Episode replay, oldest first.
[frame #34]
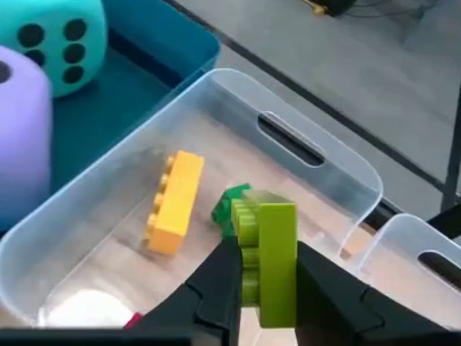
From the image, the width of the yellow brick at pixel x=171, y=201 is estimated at 0.025 m.
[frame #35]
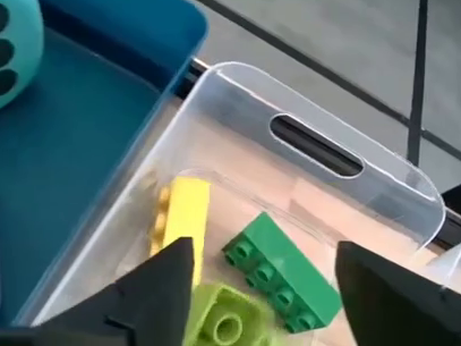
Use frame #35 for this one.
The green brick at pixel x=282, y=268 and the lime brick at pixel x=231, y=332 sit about 0.045 m from each other.
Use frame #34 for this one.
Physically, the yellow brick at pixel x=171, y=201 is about 0.072 m in length.
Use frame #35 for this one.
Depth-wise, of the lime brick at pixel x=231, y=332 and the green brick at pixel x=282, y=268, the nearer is the lime brick.
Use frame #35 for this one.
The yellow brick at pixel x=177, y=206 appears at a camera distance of 0.180 m.
